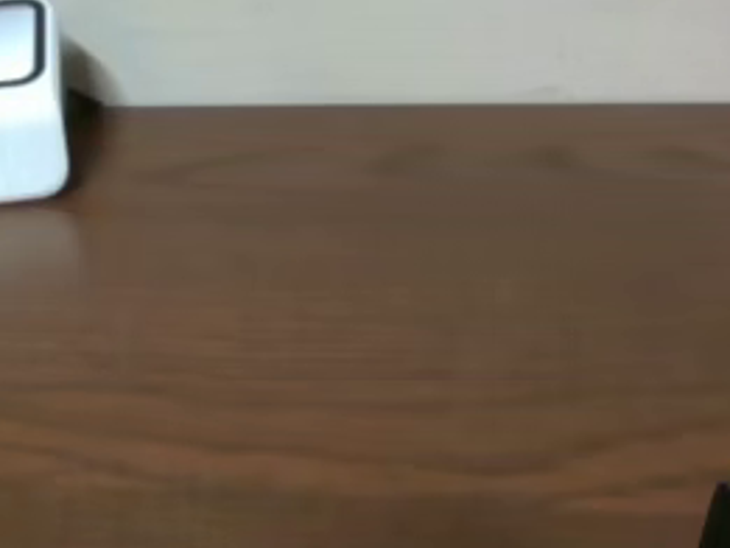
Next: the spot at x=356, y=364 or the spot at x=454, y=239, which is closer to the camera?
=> spot at x=356, y=364
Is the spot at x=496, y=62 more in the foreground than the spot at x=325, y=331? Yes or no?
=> no
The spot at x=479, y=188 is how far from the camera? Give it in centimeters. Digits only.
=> 51.4
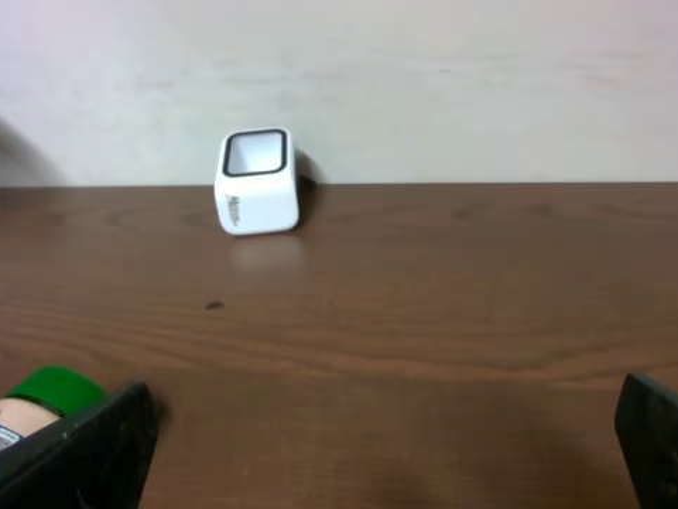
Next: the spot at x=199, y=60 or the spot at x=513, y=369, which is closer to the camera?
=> spot at x=513, y=369
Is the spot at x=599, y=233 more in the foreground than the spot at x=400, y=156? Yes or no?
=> yes
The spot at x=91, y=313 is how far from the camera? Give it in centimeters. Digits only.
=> 43.3
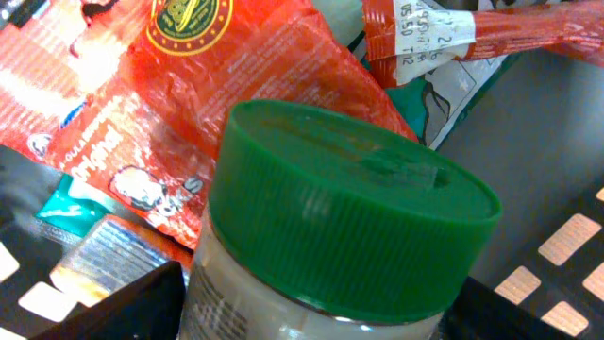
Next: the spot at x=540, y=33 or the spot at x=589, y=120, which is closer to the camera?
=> spot at x=540, y=33
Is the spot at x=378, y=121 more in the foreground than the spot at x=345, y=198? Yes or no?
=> no
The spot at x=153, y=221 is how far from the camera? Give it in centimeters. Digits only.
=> 11.2
